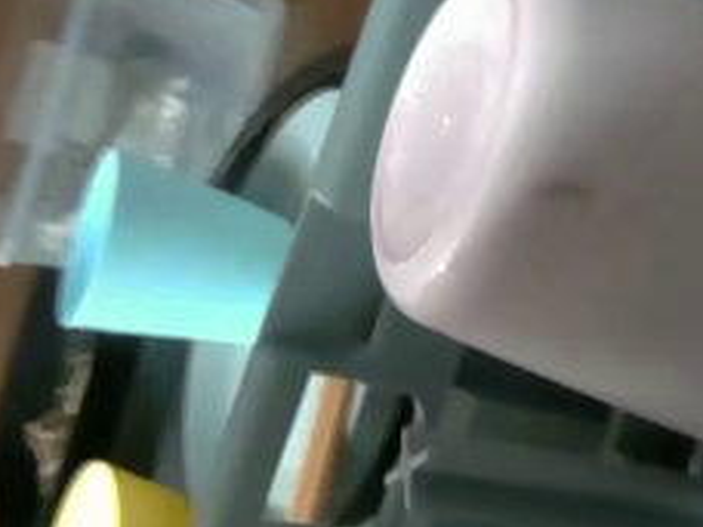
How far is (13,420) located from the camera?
825mm

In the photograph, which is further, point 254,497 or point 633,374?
point 254,497

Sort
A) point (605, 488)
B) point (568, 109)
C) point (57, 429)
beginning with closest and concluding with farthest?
point (568, 109) → point (605, 488) → point (57, 429)

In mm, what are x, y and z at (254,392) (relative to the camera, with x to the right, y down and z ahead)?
(-18, 25, 199)

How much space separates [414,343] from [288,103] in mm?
296

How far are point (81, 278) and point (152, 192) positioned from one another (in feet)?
0.217

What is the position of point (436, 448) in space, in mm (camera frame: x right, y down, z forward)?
(14, 30, 160)

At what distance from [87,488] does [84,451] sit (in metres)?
0.097

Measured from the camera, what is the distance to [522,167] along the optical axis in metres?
0.127

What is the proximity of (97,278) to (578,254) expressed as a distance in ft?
0.963

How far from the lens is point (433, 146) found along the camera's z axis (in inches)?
5.81

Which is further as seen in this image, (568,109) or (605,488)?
(605,488)

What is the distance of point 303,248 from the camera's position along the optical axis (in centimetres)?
19.5

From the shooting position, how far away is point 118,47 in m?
0.534

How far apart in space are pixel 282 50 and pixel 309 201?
393mm

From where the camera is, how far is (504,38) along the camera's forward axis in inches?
5.32

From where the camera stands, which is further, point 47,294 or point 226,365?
point 47,294

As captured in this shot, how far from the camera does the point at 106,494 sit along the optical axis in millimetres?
492

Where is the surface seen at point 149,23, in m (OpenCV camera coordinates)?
(-0.104, -0.126, 0.539)

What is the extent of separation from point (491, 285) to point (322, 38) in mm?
400

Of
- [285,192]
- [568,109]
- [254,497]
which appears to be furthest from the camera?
[285,192]

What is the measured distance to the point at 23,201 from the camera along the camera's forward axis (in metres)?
0.529

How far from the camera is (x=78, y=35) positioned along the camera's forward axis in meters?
0.523
